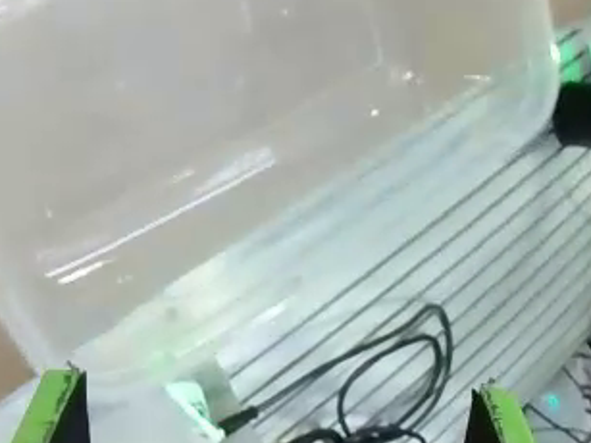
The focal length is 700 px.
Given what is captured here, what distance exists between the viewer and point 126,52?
13.78 inches

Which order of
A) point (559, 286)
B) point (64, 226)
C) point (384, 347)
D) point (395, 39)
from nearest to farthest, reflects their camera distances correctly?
point (64, 226) → point (395, 39) → point (384, 347) → point (559, 286)

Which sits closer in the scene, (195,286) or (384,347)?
(195,286)

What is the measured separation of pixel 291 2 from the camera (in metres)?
0.400

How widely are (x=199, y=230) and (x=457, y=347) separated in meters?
0.456

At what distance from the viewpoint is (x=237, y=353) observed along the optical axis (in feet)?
1.932

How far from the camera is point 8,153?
1.065 ft

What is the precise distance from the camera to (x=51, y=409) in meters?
0.119

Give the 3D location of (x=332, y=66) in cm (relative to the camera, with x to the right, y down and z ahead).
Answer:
(2.3, -9.5, 42.4)

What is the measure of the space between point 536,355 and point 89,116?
27.29 inches

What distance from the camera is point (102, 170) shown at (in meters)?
0.354

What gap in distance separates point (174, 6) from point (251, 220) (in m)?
0.132

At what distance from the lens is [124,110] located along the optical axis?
0.355 meters

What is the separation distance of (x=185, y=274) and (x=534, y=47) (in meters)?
0.244

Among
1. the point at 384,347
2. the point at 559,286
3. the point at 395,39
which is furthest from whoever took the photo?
the point at 559,286

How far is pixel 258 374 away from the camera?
1.990ft

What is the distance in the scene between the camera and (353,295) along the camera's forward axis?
657mm

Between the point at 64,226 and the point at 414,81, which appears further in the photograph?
the point at 414,81

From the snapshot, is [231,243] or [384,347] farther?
[384,347]

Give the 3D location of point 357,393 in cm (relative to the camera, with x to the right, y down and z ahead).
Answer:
(6.3, 17.1, 68.0)

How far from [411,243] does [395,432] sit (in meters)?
0.199

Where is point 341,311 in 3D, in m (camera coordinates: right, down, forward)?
(0.044, 0.084, 0.652)

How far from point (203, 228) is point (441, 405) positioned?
1.546 ft
